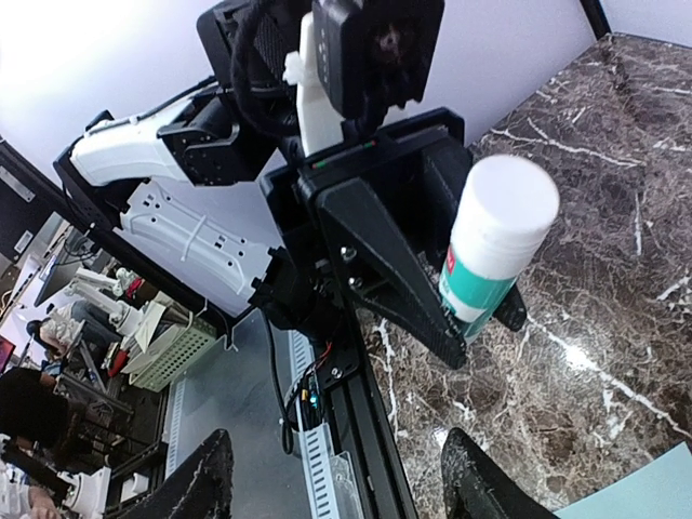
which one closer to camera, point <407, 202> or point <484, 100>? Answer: It's point <407, 202>.
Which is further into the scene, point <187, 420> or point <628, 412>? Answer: Looks like point <187, 420>.
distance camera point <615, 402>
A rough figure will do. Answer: It's about 23 cm away.
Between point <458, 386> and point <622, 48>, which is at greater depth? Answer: It's point <622, 48>.
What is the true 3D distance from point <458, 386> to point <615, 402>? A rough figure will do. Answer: About 16 cm.
